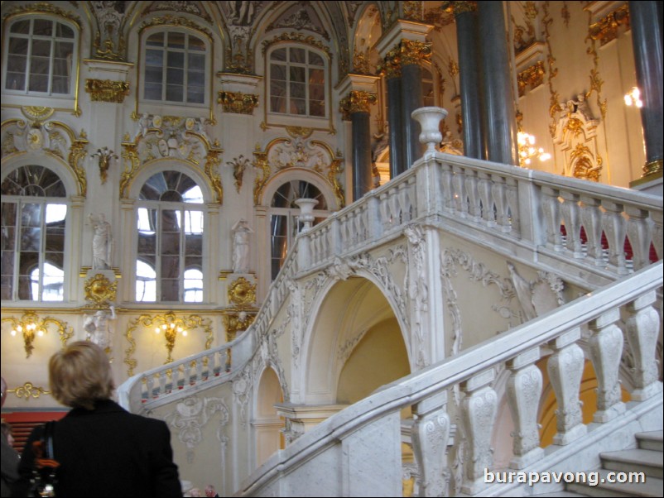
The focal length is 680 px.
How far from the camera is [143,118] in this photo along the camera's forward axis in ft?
51.9

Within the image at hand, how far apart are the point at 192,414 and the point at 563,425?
11.1 m

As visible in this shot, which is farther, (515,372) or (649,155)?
(649,155)

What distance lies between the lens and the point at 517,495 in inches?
113

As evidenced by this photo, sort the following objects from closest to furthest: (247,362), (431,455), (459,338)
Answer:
(431,455) → (459,338) → (247,362)

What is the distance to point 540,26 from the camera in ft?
49.9

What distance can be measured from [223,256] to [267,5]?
6.46m

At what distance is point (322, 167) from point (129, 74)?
16.7ft

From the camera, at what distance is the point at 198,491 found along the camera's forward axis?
2.85 meters

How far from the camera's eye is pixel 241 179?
52.7 feet

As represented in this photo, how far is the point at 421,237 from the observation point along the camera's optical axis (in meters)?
7.05

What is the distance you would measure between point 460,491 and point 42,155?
1443cm

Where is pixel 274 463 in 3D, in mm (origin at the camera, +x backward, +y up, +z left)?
(-2760, -875, 234)

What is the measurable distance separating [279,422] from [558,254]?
8.96 metres

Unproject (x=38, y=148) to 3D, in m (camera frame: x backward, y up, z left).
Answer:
(-15.09, 2.24, 6.54)

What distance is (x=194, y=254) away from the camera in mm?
15773

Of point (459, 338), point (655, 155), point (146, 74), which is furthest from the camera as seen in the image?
point (146, 74)

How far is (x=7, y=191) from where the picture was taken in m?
14.9

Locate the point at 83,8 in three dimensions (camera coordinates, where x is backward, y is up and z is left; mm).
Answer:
(-15844, 5625, 5818)

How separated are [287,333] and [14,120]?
8.53 m

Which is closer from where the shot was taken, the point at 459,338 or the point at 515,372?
the point at 515,372

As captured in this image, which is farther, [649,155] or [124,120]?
[124,120]

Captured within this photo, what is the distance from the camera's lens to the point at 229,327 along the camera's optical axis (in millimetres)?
15375
